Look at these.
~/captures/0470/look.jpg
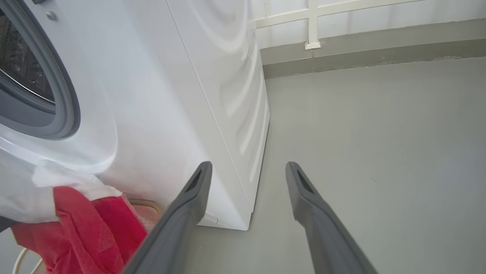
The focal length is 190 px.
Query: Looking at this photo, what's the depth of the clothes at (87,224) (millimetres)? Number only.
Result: 228
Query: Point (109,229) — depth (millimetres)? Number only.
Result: 242
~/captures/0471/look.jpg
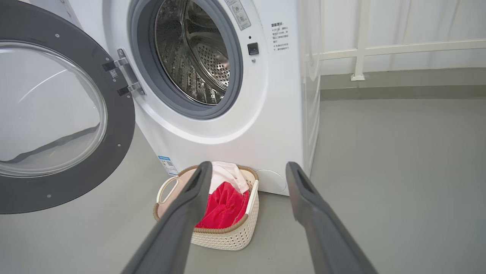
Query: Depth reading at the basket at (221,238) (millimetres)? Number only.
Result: 427
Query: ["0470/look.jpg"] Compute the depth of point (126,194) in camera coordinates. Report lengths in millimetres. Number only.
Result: 364
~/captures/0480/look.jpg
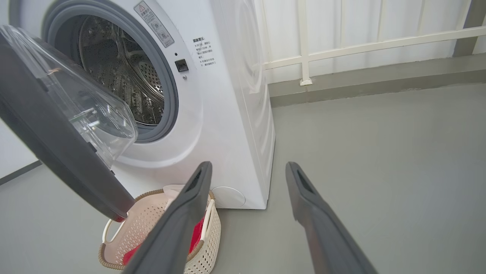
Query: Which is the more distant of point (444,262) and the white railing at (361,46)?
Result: white railing at (361,46)
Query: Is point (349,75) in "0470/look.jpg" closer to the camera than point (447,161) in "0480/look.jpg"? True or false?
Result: false
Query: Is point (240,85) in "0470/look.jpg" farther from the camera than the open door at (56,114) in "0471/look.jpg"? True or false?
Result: false
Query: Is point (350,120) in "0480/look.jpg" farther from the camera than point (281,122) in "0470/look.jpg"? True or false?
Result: true
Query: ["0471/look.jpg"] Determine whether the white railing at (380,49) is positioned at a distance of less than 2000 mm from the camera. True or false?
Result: true
